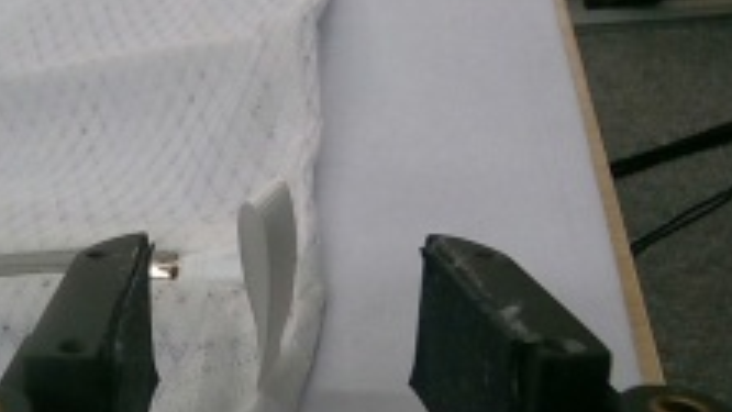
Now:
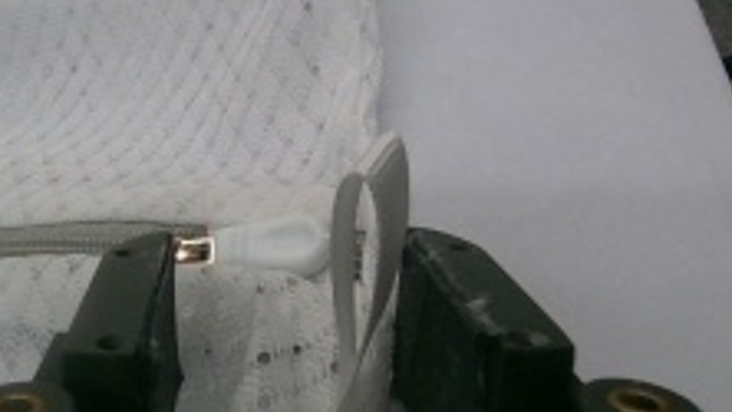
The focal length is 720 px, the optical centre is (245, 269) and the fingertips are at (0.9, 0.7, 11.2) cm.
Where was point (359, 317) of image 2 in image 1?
[290, 322]
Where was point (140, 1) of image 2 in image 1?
[138, 78]
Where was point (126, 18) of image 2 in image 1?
[127, 91]
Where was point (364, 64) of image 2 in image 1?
[307, 131]
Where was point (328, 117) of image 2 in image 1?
[277, 171]
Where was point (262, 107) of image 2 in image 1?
[228, 163]
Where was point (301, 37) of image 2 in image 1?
[260, 110]
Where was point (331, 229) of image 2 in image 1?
[241, 247]
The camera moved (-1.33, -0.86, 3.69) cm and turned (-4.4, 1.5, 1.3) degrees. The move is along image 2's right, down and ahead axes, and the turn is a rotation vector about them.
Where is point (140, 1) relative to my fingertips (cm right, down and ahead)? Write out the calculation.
Match in image 1: (138, 78)
Lens distortion: small
Without the rotation = (138, 78) rotated by (4.4, -1.5, -1.3) degrees = (111, 19)
Shift in x = 111 - 140 = -29 px
Pixels from centre = 111 - 245 = -134 px
Depth = (focal length * move right - pixels from centre * move ahead) / shift = (720 * (-1.33) - (-134) * 3.69) / (-29) = (-957.6 - (-494.46)) / (-29) = -463.14 / (-29) = 16.0 cm
Right of the camera = (x - centre x) * depth / focal length = (140 - 245) * 16.0 / 720 = -2.3 cm
Down from the camera = (y - centre y) * depth / focal length = (1 - 269) * 16.0 / 720 = -6.0 cm
Offset = (right, down, depth) - fingertips = (-2.3, -6.0, 16.0) - (0.9, 0.7, 11.2) = (-3.2, -6.7, 4.8) cm
Between the fingers? no
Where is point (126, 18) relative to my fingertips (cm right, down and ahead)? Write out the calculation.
Match in image 1: (127, 91)
Lens distortion: small
Without the rotation = (127, 91) rotated by (4.4, -1.5, -1.3) degrees = (100, 33)
Shift in x = 100 - 126 = -26 px
Pixels from centre = 100 - 245 = -145 px
Depth = (focal length * move right - pixels from centre * move ahead) / shift = (720 * (-1.33) - (-145) * 3.69) / (-26) = (-957.6 - (-535.05)) / (-26) = -422.55 / (-26) = 16.3 cm
Right of the camera = (x - centre x) * depth / focal length = (126 - 245) * 16.3 / 720 = -2.7 cm
Down from the camera = (y - centre y) * depth / focal length = (18 - 269) * 16.3 / 720 = -5.7 cm
Offset = (right, down, depth) - fingertips = (-2.7, -5.7, 16.3) - (0.9, 0.7, 11.2) = (-3.6, -6.4, 5.1) cm
Between the fingers? no
